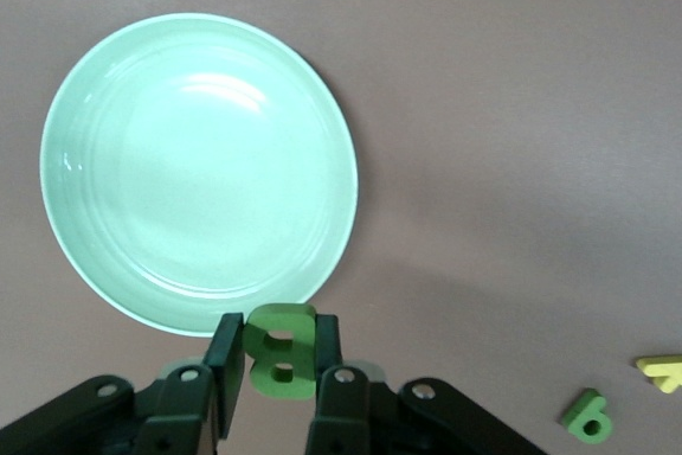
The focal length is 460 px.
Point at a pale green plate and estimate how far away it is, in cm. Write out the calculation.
Location: (199, 179)
Endpoints: (51, 221), (343, 119)
Apparent span = √((343 − 51)² + (221 − 119)²) = 309 px
True span ≈ 19.7 cm
Distance = focal length × true span ÷ apparent span = 460 × 19.7 ÷ 309 = 29.3 cm
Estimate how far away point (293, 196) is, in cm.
29.5
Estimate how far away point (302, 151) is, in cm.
28.9
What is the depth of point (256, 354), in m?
0.151
